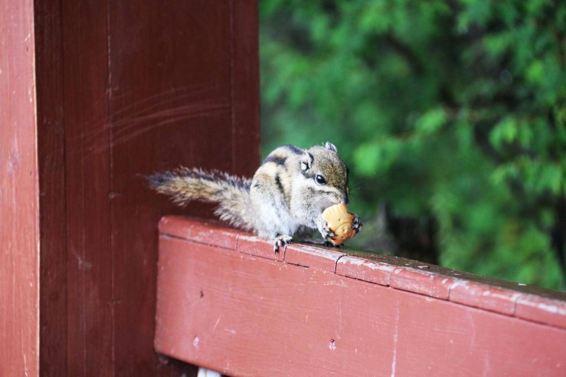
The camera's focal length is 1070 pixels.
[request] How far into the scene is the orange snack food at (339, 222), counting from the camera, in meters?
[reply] About 0.719 meters
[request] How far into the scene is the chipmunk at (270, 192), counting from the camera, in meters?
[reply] About 0.810 meters
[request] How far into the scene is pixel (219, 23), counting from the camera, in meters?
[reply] About 0.741 meters
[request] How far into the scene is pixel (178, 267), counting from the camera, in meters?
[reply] About 0.709 meters
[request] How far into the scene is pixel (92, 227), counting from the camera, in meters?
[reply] About 0.686 meters
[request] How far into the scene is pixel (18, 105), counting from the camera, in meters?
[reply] About 0.677 meters
